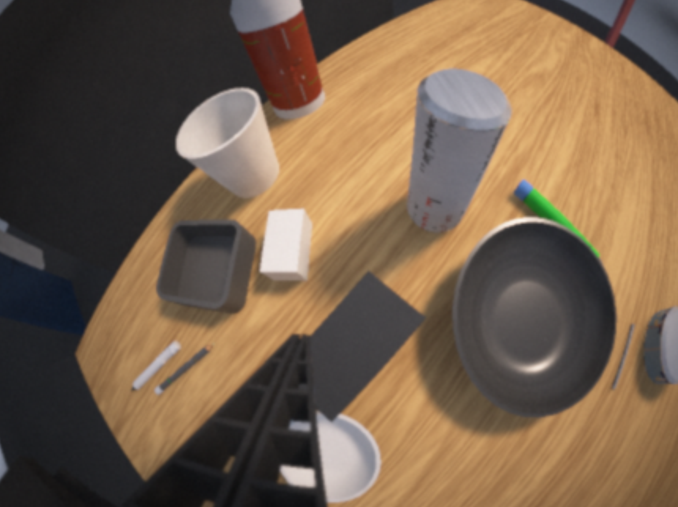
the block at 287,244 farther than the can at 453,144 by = 9.4 centimeters
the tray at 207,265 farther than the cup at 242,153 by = 4.8 centimeters
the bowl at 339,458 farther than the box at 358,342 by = 3.8 centimeters
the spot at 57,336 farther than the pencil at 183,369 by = 82.4 centimeters
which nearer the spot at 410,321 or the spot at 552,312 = The spot at 410,321
